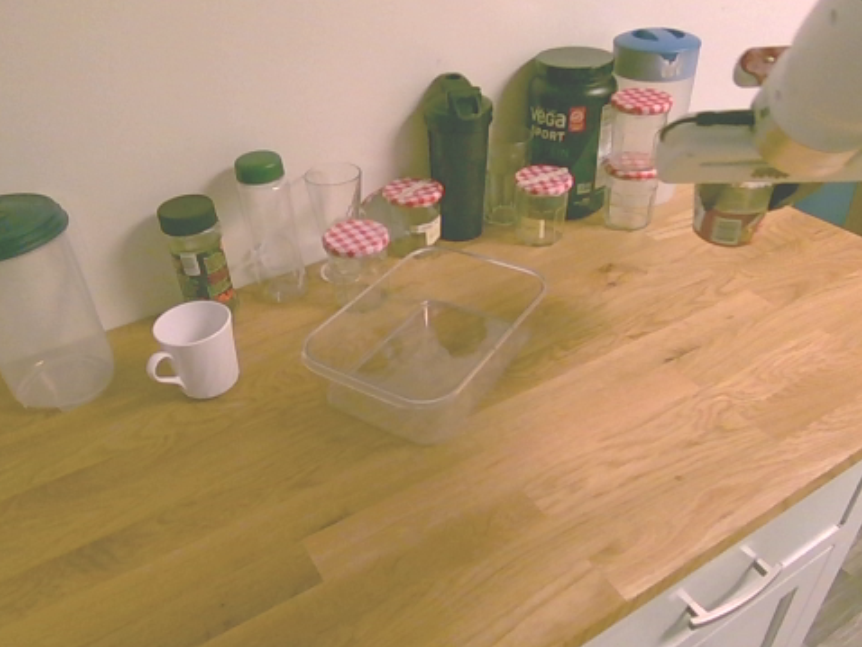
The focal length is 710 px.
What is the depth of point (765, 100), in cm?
48.6
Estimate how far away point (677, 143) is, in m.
0.55
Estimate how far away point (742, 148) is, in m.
0.54
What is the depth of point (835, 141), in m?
0.47
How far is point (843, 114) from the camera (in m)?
0.43
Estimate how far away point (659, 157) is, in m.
0.57
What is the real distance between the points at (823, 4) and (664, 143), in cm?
17.3
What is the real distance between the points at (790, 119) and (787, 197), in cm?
20.6
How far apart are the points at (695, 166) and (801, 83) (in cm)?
14.9
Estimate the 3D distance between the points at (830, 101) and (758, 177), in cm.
17.2
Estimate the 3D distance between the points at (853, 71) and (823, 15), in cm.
3.6
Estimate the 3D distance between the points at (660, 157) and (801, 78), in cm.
14.7
